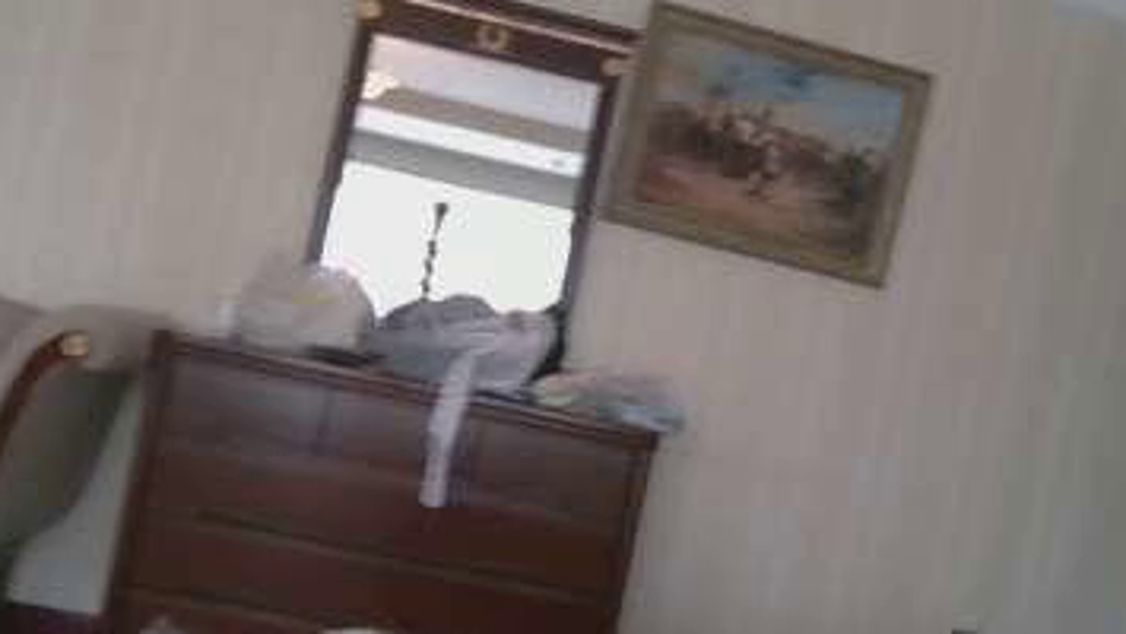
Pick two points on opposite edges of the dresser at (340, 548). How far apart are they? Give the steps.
Actual size ≈ 114.4 cm
Endpoints: (126, 509), (619, 599)
Size in the image = sqrt((619 - 126)^2 + (599 - 509)^2) = 501 px
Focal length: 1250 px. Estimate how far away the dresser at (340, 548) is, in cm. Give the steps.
Depth = focal length * actual size / size in the image = 1250 * 114.4 / 501 = 285.4 cm
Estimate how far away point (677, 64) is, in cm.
340.1
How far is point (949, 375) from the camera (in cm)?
351.5
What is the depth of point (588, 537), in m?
2.93
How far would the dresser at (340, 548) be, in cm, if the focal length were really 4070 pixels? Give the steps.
Depth = focal length * actual size / size in the image = 4070 * 114.4 / 501 = 929.4 cm
